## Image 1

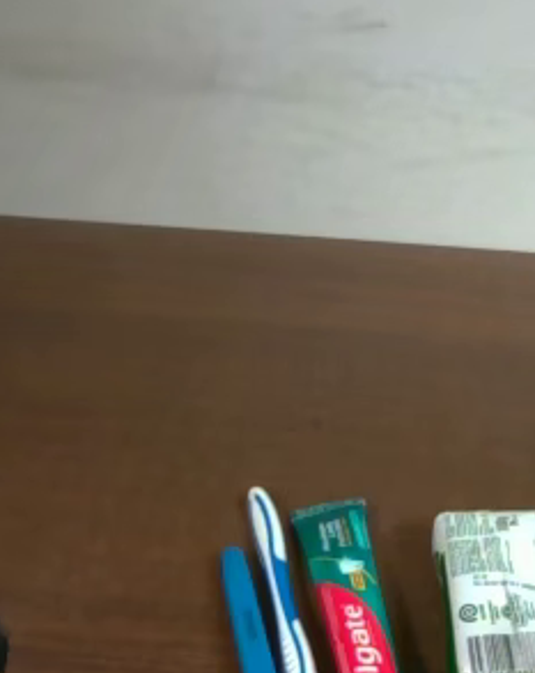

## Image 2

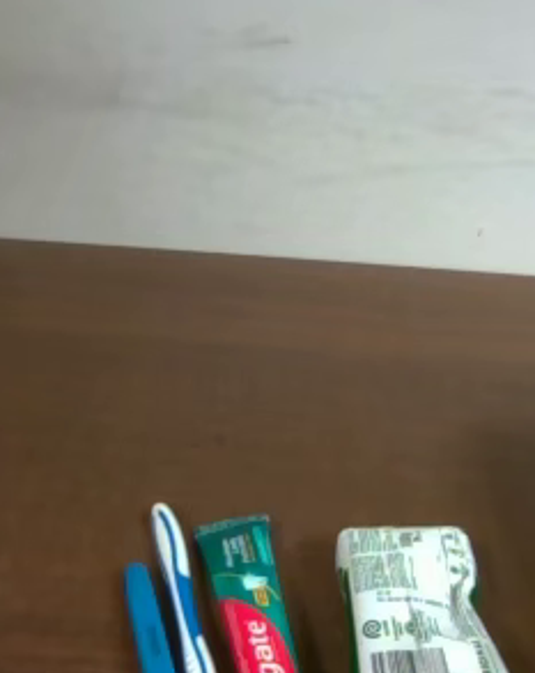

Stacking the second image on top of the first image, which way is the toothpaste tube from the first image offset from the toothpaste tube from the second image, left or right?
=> Right
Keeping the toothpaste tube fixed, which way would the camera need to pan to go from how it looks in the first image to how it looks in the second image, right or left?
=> Right
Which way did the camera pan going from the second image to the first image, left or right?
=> Left
